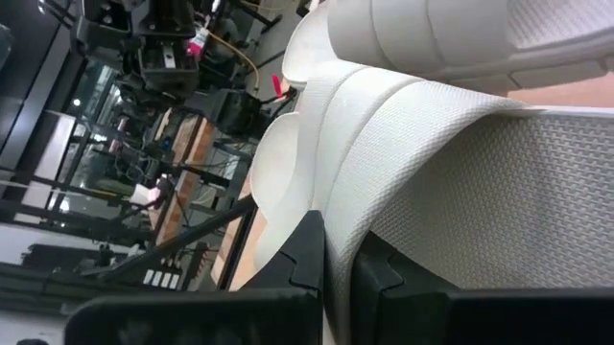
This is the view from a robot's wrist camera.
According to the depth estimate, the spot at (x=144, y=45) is 31.4 centimeters from the camera.
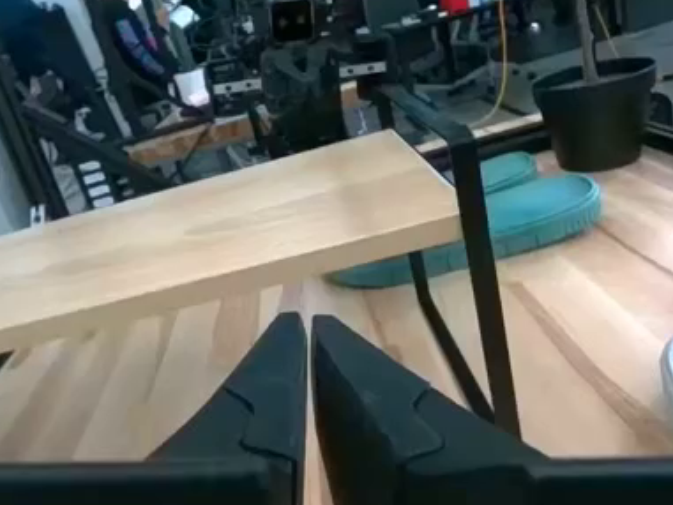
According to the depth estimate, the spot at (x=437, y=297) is 49.6 centimeters from the camera.
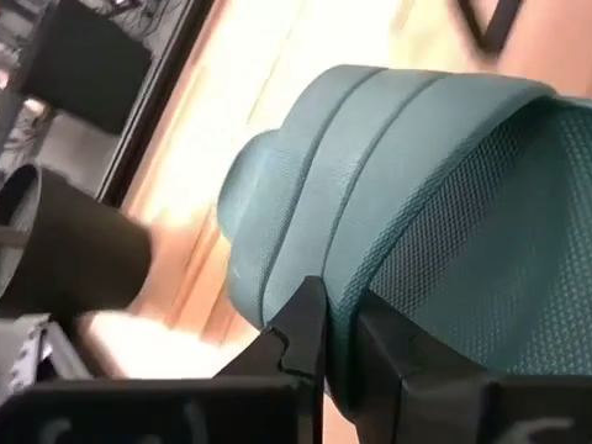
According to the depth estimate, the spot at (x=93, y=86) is 238.2 centimeters from the camera.
